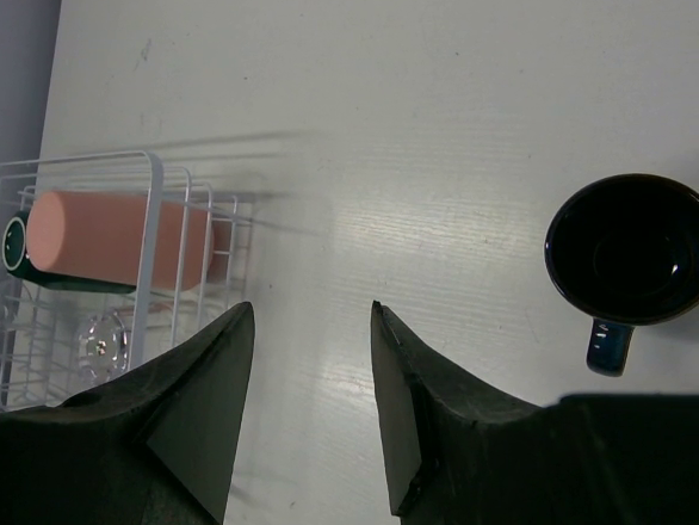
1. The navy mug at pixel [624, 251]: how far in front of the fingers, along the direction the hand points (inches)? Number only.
3.1
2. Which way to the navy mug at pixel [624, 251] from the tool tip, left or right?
right
